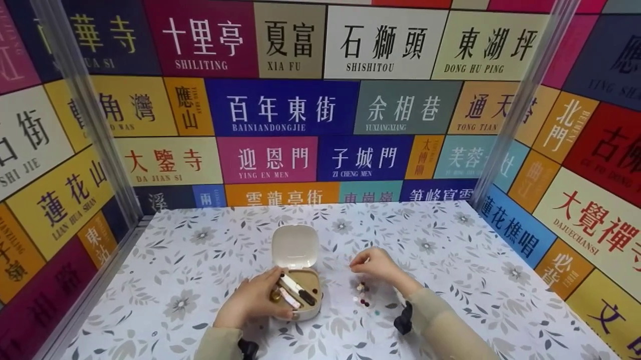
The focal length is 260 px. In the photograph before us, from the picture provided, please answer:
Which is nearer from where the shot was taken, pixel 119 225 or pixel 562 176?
pixel 562 176

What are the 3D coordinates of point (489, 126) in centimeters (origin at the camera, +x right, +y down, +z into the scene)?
(55.9, -18.3, 84.2)

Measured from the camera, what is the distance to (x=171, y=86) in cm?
68.5

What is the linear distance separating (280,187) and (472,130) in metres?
0.651

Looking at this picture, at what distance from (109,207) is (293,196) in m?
0.549

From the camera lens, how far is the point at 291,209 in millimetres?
901

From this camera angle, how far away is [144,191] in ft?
2.759

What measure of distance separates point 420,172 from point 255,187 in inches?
22.38

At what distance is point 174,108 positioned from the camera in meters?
0.720

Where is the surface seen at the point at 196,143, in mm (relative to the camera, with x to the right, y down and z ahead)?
(-350, -123, 787)

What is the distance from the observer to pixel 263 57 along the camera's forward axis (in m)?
0.658

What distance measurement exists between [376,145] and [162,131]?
0.641 meters

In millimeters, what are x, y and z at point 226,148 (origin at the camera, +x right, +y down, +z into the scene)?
(-266, -109, 804)

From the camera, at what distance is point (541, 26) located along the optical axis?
27.33 inches

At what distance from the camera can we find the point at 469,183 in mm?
967

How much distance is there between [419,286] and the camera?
0.521 metres

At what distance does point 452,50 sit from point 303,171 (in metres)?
0.538

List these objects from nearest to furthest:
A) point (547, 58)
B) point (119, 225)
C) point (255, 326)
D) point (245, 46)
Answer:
point (255, 326)
point (245, 46)
point (547, 58)
point (119, 225)

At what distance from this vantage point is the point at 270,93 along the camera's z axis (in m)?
0.720

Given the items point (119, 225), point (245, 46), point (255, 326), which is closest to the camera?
point (255, 326)

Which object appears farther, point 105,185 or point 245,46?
point 105,185

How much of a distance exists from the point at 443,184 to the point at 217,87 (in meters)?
0.813

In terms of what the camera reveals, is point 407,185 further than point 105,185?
Yes
